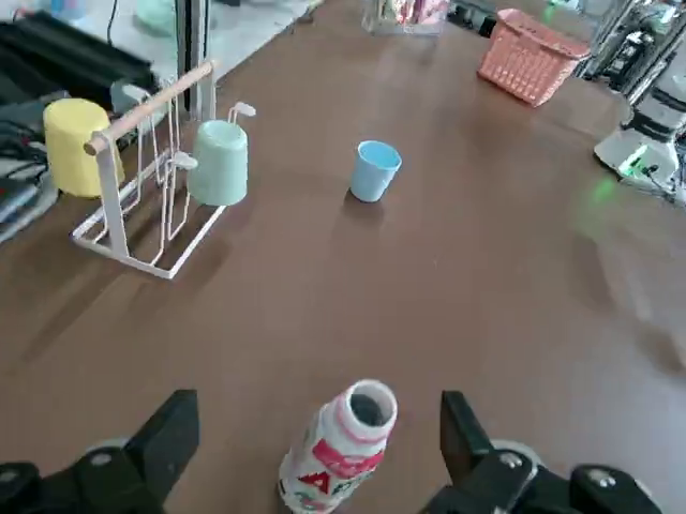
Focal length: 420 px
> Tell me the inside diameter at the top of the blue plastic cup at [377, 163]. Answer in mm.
72 millimetres
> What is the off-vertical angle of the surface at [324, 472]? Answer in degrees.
3 deg
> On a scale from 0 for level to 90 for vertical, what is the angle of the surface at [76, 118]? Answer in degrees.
9 deg
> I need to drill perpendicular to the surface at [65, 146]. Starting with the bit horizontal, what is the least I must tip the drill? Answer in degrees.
9 deg
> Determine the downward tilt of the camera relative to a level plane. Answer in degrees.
45 deg
